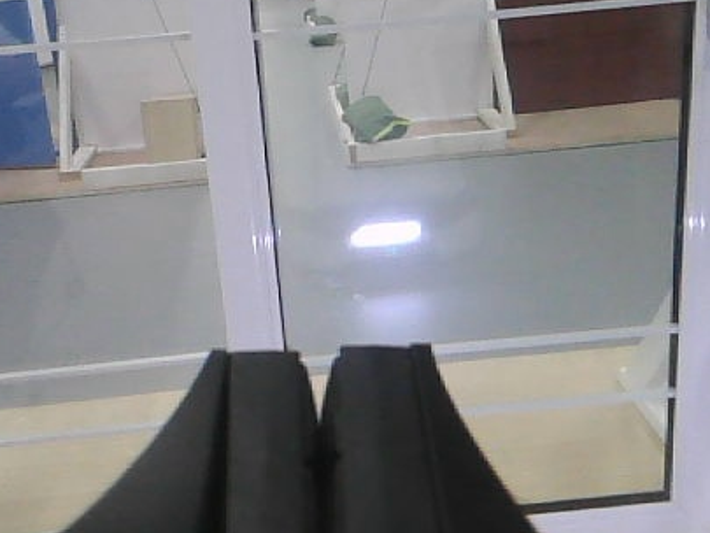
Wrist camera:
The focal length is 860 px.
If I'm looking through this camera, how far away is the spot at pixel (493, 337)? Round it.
1.22 m

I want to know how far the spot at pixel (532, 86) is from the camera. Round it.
1.10 m

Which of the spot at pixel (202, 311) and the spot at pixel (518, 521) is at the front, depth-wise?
the spot at pixel (518, 521)

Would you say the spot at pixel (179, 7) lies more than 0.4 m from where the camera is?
yes

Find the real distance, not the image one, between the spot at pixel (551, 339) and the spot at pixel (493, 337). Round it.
0.08 m

